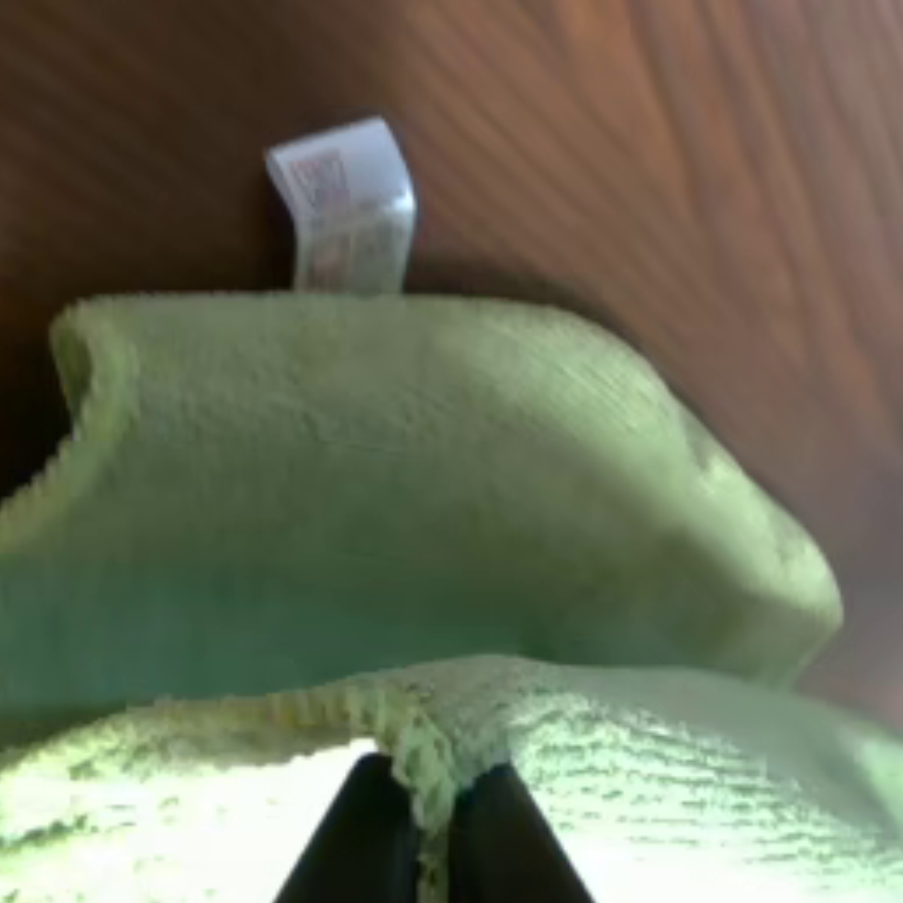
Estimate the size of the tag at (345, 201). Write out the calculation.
Physical span ≈ 2.6 cm
Endpoints: (329, 132), (366, 292)
Span in the image = √((366 − 329)² + (292 − 132)²) = 164 px
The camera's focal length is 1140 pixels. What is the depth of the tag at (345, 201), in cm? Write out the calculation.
Depth = focal length × physical span / span in the image = 1140 × 2.6 / 164 = 18.1 cm
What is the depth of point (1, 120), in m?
0.125
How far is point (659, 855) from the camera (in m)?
0.163
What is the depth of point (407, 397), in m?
0.171
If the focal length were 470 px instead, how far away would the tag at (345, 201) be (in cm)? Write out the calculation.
Depth = focal length × physical span / span in the image = 470 × 2.6 / 164 = 7.5 cm
